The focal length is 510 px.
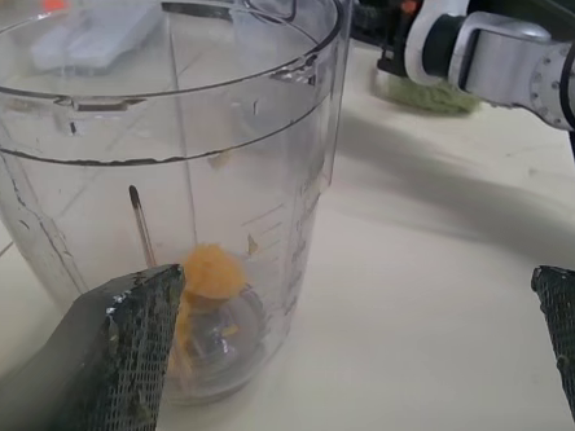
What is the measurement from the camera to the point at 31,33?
19.3 cm

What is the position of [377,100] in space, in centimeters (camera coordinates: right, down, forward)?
(9.0, -11.6, 51.7)

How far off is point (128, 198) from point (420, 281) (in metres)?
0.23

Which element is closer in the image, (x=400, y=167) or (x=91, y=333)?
(x=91, y=333)

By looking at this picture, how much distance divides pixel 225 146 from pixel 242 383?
15.6 centimetres

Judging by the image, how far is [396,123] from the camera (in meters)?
0.48

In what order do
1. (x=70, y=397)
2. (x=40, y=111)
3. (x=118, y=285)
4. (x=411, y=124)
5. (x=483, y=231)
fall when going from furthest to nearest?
1. (x=411, y=124)
2. (x=483, y=231)
3. (x=40, y=111)
4. (x=118, y=285)
5. (x=70, y=397)

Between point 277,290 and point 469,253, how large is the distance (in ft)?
0.60

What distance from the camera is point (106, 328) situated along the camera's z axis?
0.07 meters

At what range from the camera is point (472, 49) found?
37.2 cm

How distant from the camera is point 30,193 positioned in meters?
0.14

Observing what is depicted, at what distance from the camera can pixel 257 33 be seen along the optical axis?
221 millimetres

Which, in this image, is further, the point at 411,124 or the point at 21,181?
the point at 411,124

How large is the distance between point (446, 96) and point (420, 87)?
0.03 metres

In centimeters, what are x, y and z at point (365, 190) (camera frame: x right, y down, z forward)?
(6.0, -1.9, 39.6)

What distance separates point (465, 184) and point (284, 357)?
0.22 metres

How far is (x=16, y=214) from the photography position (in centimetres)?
15.1

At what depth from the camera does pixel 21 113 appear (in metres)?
0.12

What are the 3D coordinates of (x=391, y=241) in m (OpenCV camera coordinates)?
(0.072, 0.018, 0.352)

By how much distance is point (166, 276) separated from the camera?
9.5 centimetres

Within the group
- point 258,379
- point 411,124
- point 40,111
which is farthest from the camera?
point 411,124

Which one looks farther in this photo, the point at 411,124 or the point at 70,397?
the point at 411,124

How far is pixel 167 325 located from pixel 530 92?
33.5cm
